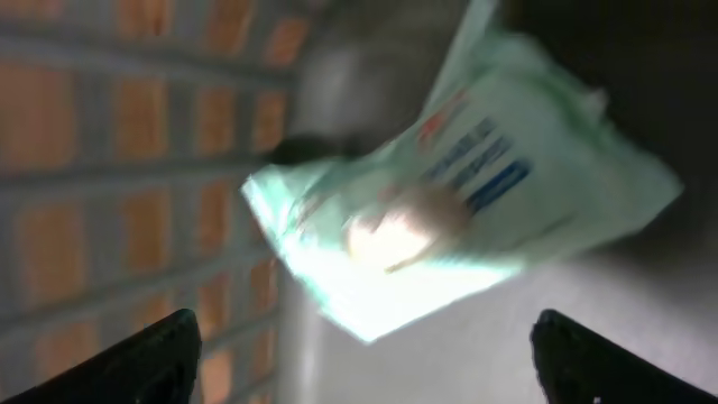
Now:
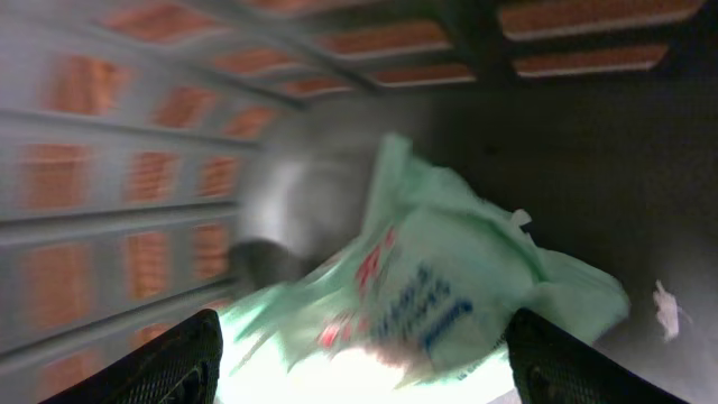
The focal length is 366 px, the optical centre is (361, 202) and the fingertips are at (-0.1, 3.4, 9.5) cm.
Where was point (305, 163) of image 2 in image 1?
[363, 49]
